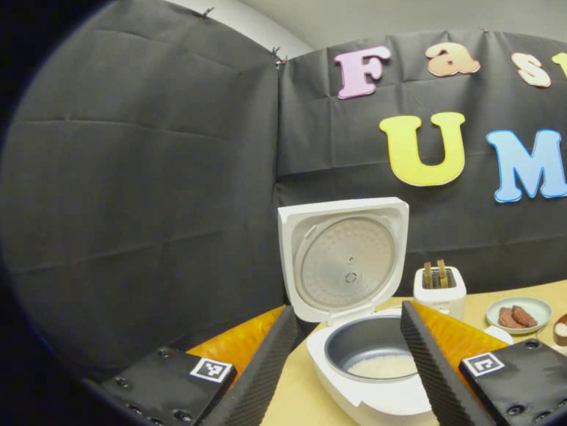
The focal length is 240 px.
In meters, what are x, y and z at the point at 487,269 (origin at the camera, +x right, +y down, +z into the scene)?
(0.754, 0.266, 0.615)

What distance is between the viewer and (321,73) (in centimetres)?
105.3

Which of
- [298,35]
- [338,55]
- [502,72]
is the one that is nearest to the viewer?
[502,72]

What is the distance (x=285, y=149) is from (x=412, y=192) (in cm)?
66.2

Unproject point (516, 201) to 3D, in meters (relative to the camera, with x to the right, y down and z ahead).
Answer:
(0.838, -0.040, 0.535)

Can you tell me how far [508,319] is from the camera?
356 mm

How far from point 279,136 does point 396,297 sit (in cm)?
105.5

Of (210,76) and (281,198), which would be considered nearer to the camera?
(210,76)

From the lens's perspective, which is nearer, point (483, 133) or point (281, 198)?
point (483, 133)

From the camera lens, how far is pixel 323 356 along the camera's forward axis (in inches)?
13.11

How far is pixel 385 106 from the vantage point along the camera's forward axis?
84.9 centimetres

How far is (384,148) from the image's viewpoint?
2.795 feet

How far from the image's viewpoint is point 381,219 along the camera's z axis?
0.409 m

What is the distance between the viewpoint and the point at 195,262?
805 millimetres

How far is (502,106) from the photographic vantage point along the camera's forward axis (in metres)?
0.527

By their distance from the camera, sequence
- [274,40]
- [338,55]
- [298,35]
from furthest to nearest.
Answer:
[298,35]
[274,40]
[338,55]

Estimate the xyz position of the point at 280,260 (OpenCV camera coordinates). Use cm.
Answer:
(-2.1, 26.6, 114.8)

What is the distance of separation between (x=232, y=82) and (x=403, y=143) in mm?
854

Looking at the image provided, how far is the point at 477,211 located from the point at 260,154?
99.8cm

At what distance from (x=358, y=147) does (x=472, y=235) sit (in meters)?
0.627

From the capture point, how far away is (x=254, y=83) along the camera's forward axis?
1.071m

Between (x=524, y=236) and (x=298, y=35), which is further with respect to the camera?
(x=298, y=35)

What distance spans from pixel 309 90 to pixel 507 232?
1.213m
